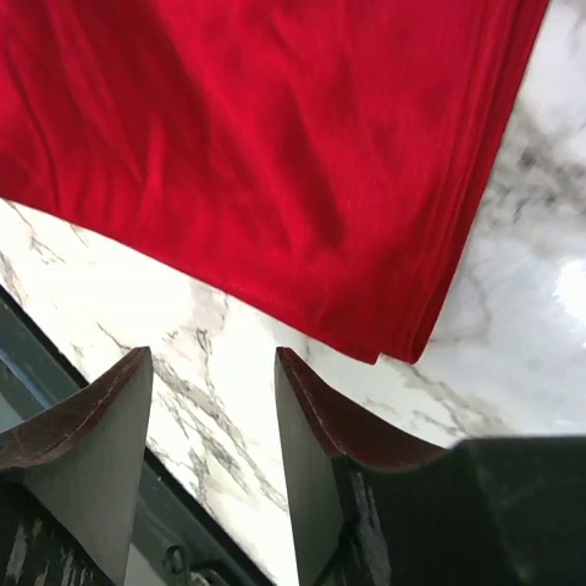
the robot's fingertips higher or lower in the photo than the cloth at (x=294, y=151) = lower
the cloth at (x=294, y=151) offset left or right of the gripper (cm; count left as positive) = -2.7
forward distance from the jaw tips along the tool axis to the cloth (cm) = 5.2
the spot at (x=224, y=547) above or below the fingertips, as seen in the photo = below
